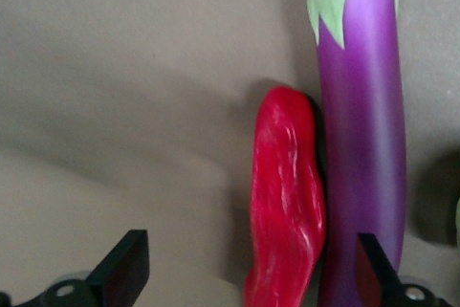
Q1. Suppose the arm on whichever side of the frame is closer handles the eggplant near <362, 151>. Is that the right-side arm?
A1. yes

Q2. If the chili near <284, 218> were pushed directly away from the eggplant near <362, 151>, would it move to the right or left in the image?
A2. left

